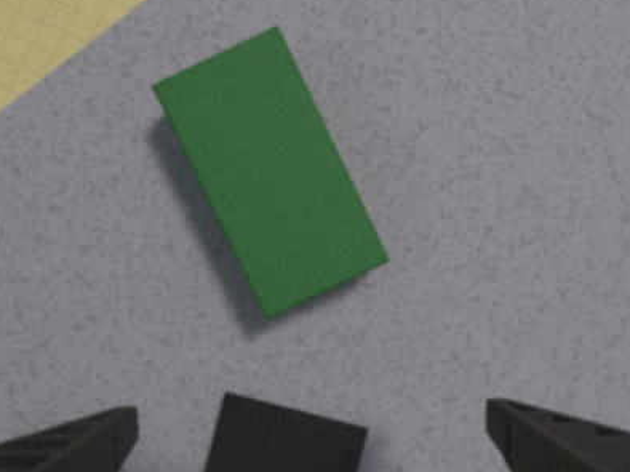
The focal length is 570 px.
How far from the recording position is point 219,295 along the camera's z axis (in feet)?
0.697

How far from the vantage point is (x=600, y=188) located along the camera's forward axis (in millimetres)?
213

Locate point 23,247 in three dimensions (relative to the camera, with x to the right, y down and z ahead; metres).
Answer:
(-0.107, 0.004, 0.212)

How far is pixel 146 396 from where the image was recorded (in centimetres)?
21.2

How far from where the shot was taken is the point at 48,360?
0.696 ft

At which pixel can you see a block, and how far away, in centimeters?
[271, 172], 18.4 centimeters

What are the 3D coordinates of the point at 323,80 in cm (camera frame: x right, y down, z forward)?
(0.3, -5.7, 21.3)

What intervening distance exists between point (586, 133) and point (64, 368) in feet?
0.697

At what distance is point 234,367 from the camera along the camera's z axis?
0.212 m

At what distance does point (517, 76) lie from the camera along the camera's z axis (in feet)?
0.700

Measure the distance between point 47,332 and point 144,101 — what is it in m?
0.092

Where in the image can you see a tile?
[279,450]

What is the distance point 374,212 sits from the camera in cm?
21.3

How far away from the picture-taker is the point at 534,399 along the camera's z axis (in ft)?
0.698

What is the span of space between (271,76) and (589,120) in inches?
4.72

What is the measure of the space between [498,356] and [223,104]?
13.4 centimetres
